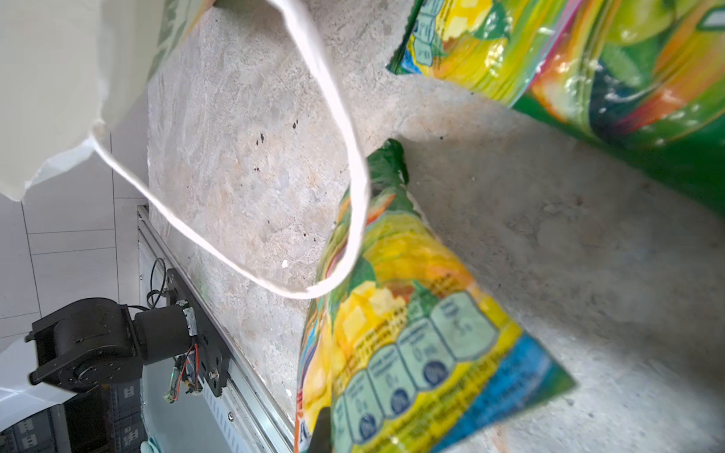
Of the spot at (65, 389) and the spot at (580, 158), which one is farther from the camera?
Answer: the spot at (65, 389)
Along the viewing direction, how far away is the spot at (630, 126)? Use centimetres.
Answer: 9.1cm
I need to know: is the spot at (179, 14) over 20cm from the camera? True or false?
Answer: false
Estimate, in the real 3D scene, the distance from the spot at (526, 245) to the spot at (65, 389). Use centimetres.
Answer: 43.0cm
